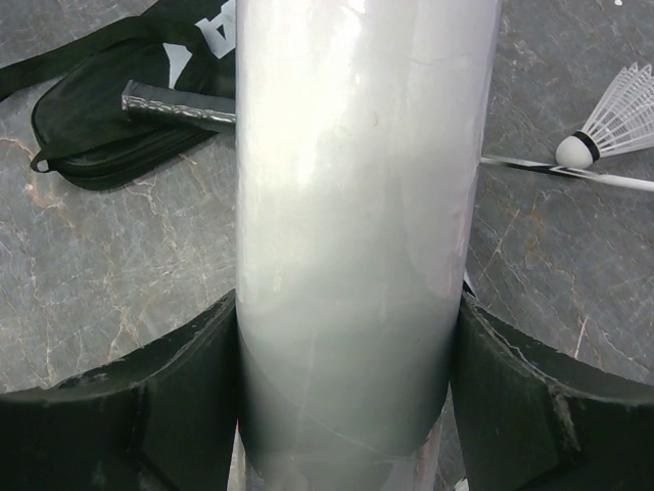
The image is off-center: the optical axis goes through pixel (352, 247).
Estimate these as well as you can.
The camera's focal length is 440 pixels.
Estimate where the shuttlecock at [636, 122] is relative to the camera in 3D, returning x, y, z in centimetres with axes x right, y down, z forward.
(19.7, -8.6, 30.4)
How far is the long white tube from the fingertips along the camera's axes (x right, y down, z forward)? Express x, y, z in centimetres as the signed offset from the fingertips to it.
(0.4, -5.1, -6.4)
